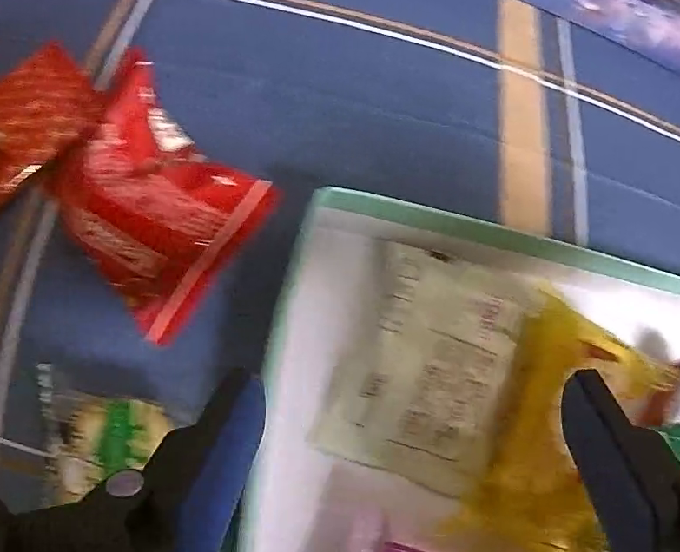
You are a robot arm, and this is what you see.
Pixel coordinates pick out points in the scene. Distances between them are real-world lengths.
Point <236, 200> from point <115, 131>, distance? A straight line from point <236, 200> to point <115, 131> would be 4.9 cm long.
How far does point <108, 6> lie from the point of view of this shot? Point <108, 6> appears at a camera distance of 22.6 cm.
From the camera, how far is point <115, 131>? In camera coordinates, point <115, 131> has a depth of 16.0 cm.
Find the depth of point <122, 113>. Point <122, 113> appears at a camera distance of 16.2 cm.
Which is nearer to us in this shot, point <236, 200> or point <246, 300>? Looking at point <236, 200> and point <246, 300>, what sits nearer the lens is point <236, 200>.
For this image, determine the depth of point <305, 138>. From where the picture was taken, point <305, 138> is about 22.7 cm away.
